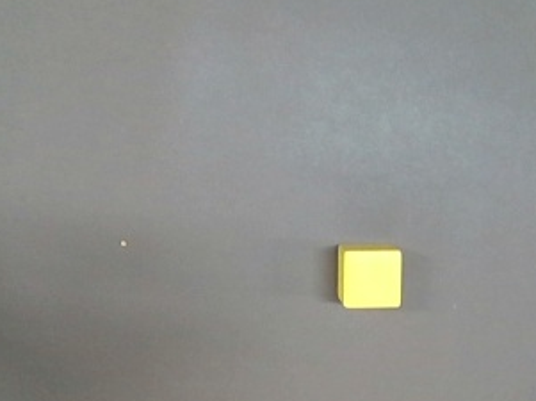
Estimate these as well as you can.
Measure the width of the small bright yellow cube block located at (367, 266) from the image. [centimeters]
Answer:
5.3 cm.
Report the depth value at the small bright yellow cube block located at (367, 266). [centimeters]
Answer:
58.4 cm.
